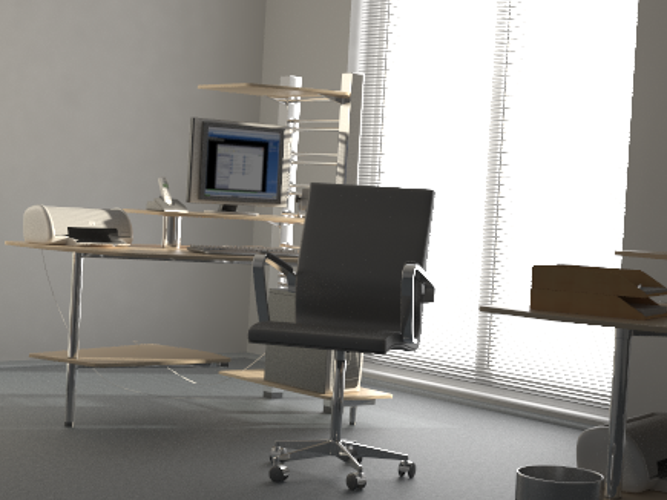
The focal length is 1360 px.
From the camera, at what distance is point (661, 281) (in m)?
5.87

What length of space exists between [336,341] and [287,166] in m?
1.88

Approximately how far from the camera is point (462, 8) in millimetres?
6992

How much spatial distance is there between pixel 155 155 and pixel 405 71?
1.50m

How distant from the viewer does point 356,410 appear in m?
5.98

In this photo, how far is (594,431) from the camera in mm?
3513

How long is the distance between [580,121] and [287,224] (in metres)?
1.49

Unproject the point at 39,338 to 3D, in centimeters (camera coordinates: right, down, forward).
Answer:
(-158, 47, 736)

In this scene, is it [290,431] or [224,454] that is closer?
[224,454]

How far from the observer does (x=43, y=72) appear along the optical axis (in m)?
7.28

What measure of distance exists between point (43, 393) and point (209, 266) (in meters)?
1.82

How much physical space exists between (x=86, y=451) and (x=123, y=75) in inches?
120

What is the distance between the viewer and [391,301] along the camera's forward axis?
5008 millimetres

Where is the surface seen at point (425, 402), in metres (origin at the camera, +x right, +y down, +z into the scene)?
(0.46, 0.76, 6.77)

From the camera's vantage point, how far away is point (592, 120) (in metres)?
6.26

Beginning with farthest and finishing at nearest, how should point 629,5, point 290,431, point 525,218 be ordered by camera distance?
point 525,218
point 629,5
point 290,431

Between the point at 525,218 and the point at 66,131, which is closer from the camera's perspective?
the point at 525,218

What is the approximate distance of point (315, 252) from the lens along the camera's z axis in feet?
16.8

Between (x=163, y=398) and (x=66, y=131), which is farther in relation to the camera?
(x=66, y=131)

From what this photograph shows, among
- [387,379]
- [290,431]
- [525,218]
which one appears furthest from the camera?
[387,379]

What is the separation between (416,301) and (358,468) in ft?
2.24

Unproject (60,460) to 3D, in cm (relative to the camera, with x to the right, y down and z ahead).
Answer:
(-97, 75, 489)

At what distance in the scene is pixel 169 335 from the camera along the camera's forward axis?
25.9 feet
